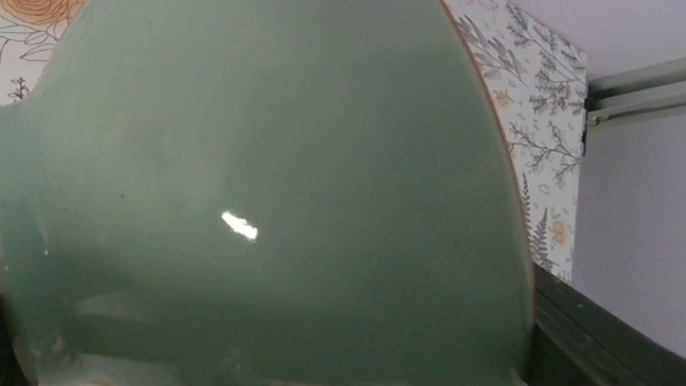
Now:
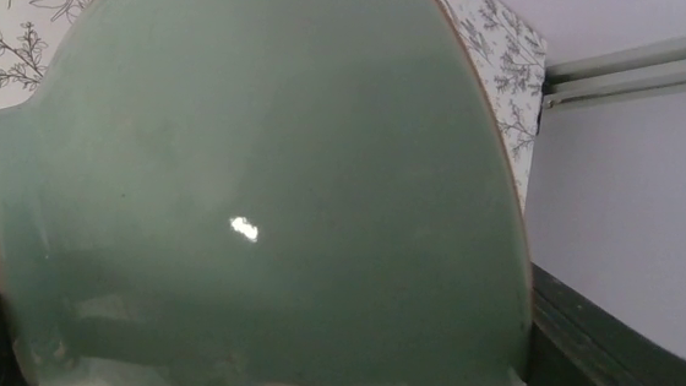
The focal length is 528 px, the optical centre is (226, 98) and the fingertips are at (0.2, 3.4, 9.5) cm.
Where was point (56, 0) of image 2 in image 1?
[48, 52]
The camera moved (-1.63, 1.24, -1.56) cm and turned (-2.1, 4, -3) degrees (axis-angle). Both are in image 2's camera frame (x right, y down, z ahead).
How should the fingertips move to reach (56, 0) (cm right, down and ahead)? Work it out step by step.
Same point in image 1: (48, 52)
Lens distortion: small
With the camera's turn undone = (48, 52) rotated by (2.1, -4, 3) degrees = (8, 20)
Disparity in x = 8 - 56 = -48 px
Pixels from centre = 8 - 226 = -218 px
Depth = (focal length × move right - pixels from centre × move ahead) / disparity = (528 × (-1.63) - (-218) × (-1.56)) / (-48) = (-860.64 - 340.08) / (-48) = -1200.72 / (-48) = 25.0 cm
Right of the camera = (x - centre x) × depth / focal length = (56 - 226) × 25.0 / 528 = -8.0 cm
Down from the camera = (y - centre y) × depth / focal length = (0 - 98) × 25.0 / 528 = -4.6 cm
From the fingertips = (right, down, depth) - fingertips = (-8.0, -4.6, 25.0) - (0.2, 3.4, 9.5) = (-8.2, -8.0, 15.5) cm
Between the fingers? no
